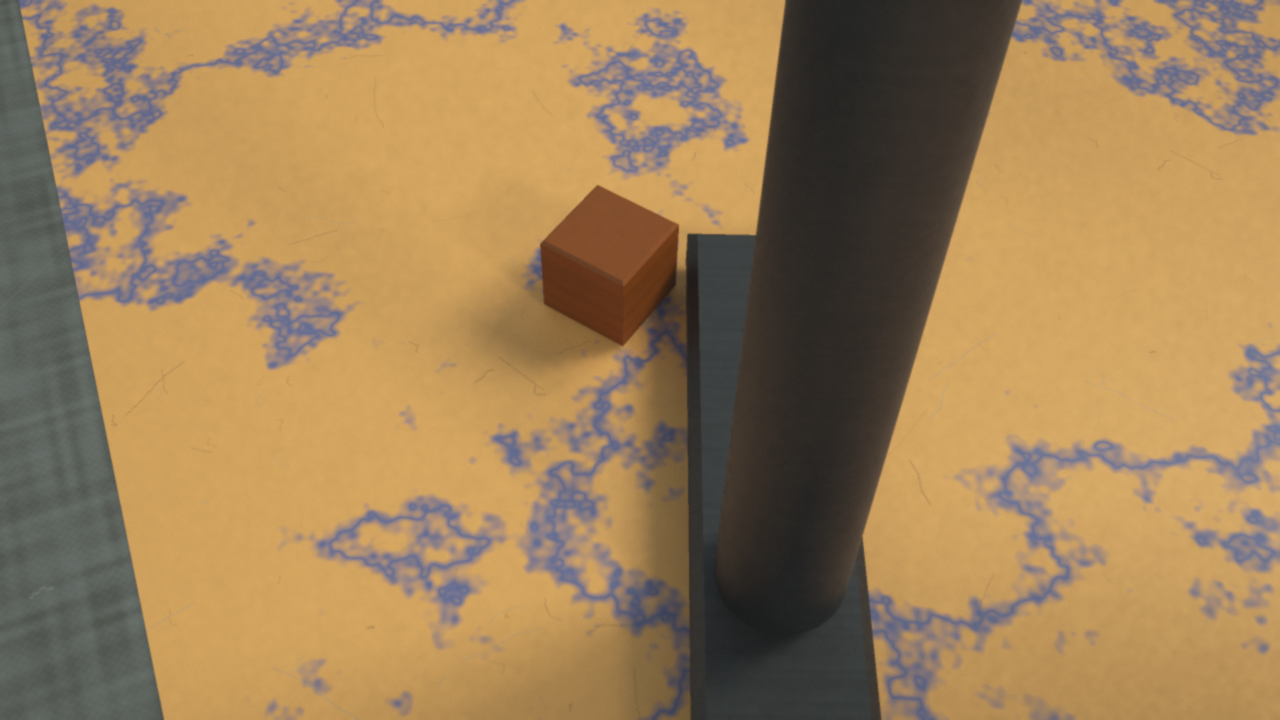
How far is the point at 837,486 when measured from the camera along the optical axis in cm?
18.0

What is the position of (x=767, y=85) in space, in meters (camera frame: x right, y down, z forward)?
(0.031, -0.066, 0.317)

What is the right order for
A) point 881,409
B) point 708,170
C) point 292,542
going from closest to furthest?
1. point 881,409
2. point 292,542
3. point 708,170

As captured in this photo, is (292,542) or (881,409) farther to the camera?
(292,542)

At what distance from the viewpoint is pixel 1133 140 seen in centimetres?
30.7

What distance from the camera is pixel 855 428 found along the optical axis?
16.9 cm

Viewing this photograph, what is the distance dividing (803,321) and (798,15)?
4.0 cm

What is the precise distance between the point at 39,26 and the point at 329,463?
0.156m

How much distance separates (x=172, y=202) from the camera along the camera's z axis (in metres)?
0.290

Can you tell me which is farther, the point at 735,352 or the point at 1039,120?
the point at 1039,120

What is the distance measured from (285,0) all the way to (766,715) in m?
0.223

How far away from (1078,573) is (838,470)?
0.273ft

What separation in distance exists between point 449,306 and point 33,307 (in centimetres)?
8.6

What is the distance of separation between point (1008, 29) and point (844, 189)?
22 mm

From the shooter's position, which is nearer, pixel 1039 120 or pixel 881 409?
pixel 881 409

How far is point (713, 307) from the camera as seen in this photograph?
0.847 ft

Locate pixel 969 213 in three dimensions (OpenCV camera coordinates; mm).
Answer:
(73, -32, 292)

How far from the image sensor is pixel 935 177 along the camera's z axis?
0.442 ft

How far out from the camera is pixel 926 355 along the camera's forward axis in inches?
10.51

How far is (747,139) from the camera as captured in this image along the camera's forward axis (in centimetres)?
30.5

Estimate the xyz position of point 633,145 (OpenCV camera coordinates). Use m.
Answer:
(-0.002, -0.049, 0.303)

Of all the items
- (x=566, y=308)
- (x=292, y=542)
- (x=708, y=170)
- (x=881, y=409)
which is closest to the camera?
(x=881, y=409)

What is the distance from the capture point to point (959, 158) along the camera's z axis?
0.442ft
